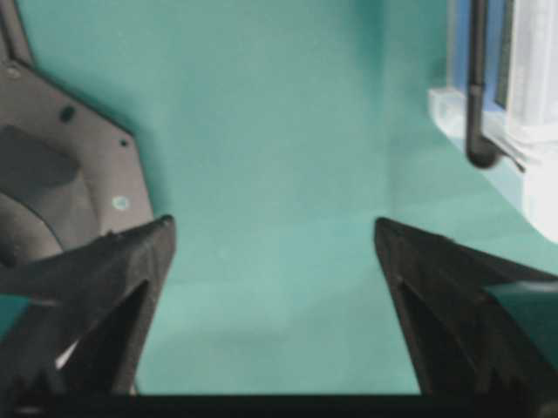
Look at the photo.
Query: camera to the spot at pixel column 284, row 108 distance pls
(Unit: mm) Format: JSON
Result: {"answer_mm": 395}
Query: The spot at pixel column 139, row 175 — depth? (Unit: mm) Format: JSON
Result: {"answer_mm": 393}
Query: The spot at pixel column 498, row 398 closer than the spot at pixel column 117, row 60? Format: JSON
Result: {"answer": true}
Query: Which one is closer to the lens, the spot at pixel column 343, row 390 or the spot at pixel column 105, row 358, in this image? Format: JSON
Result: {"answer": "spot at pixel column 105, row 358"}
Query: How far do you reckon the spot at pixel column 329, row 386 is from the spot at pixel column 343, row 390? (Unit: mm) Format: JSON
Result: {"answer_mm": 17}
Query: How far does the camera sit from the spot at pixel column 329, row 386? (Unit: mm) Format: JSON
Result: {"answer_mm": 525}
